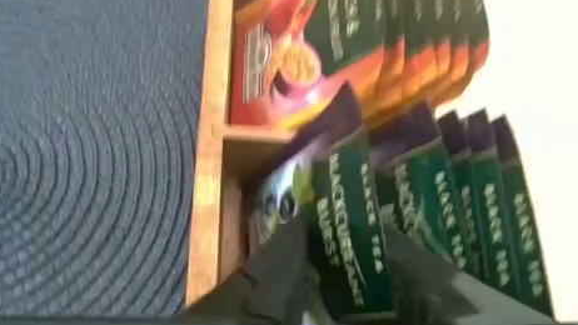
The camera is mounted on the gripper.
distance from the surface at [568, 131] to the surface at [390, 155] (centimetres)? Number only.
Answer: 15.6
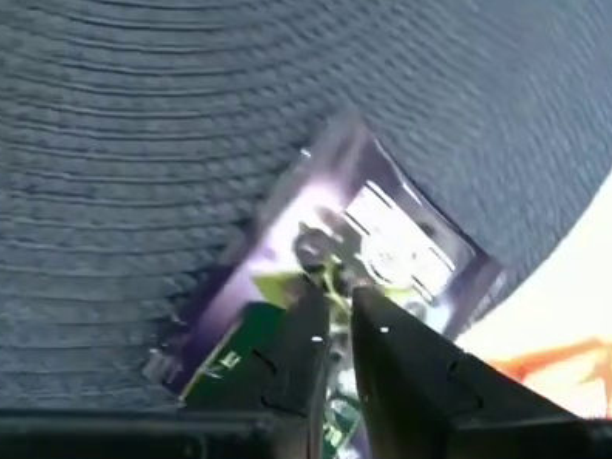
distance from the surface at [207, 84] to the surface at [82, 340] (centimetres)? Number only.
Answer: 6.2
